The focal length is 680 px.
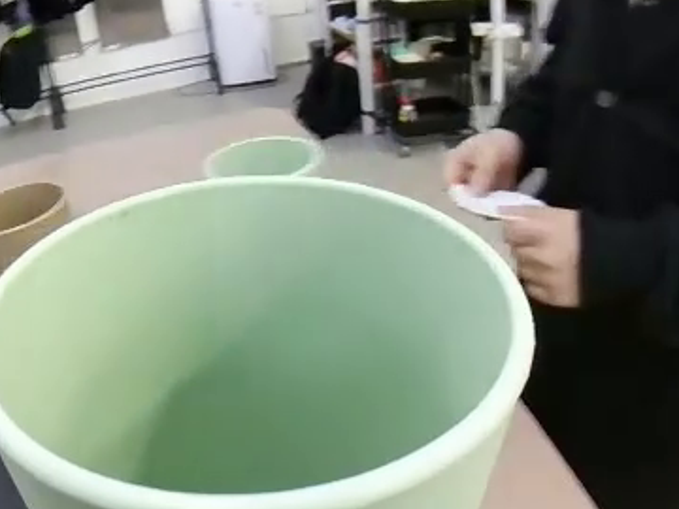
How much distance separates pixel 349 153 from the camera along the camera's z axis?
3.119 metres

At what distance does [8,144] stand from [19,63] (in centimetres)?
49.7

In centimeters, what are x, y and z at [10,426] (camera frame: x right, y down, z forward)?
(-3.8, 2.0, 7.2)

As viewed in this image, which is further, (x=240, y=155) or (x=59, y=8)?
(x=59, y=8)

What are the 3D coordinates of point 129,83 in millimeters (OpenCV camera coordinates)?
(-1322, -1128, 4195)

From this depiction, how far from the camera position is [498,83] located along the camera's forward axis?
3.129m

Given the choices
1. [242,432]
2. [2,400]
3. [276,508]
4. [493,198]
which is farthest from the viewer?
[493,198]

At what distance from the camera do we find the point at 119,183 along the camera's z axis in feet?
2.903

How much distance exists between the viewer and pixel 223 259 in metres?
0.129

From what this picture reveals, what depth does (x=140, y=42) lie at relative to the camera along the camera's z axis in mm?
4122

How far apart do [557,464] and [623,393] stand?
256 millimetres

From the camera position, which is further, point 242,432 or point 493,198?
point 493,198

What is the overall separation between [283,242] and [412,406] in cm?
3.9

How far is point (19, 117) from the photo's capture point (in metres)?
4.012

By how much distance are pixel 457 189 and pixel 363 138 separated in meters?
2.691

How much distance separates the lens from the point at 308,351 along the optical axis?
0.137 metres

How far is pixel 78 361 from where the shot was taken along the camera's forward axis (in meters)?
0.113

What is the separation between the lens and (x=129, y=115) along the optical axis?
12.615 feet

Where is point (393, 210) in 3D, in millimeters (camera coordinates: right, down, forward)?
(9, -8, 120)

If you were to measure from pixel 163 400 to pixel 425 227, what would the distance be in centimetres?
6.3

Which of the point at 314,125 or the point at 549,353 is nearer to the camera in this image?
the point at 549,353

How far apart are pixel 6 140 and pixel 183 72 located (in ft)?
3.996

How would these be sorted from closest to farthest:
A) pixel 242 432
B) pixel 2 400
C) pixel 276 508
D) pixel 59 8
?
pixel 276 508
pixel 2 400
pixel 242 432
pixel 59 8
